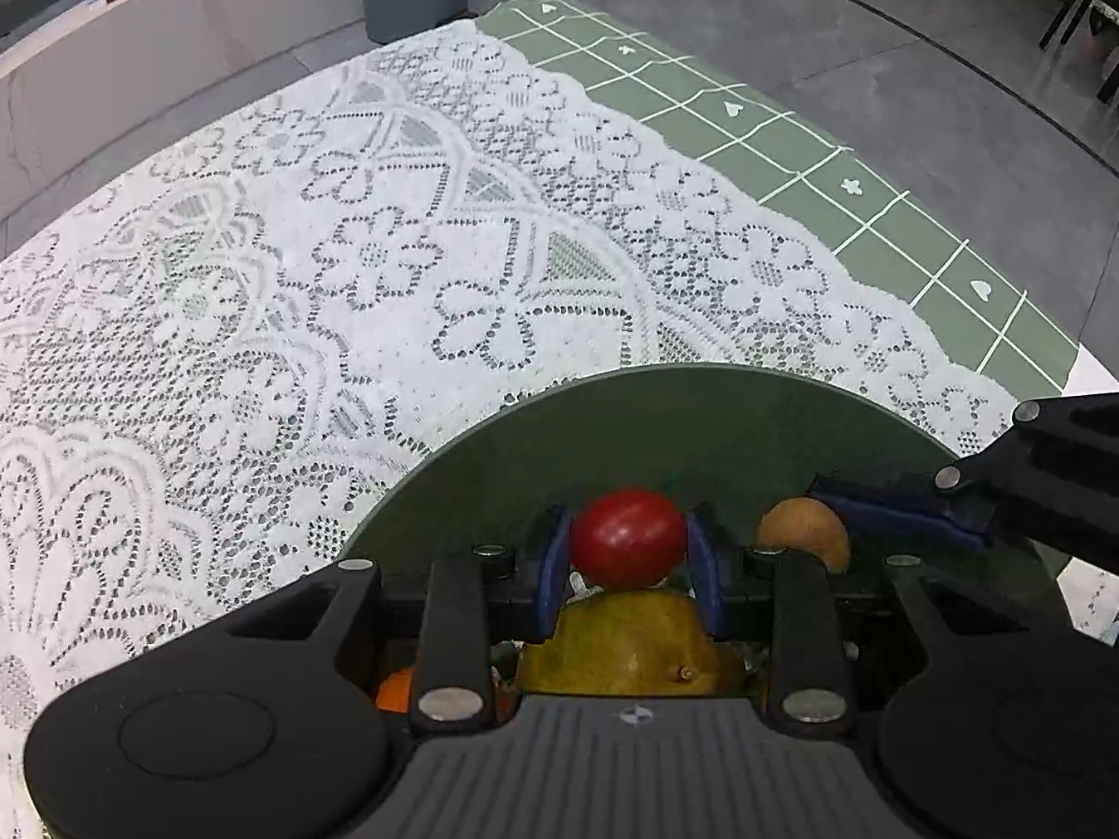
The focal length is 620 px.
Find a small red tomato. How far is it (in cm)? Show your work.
Location: (629, 539)
Endpoints: (621, 489), (634, 590)
Span in pixels = √((634 − 621)² + (590 − 489)²) = 102 px
True span ≈ 2.5 cm
Distance from the camera = focal length × true span ÷ span in pixels = 620 × 2.5 ÷ 102 = 15.2 cm
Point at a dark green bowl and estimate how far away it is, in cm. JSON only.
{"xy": [698, 421], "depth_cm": 16.8}
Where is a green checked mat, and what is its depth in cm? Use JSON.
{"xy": [798, 156], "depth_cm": 35.9}
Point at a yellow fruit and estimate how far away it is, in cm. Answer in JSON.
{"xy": [632, 641], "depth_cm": 13.2}
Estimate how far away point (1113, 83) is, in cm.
172.2
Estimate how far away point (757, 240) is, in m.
0.311
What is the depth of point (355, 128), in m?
0.333
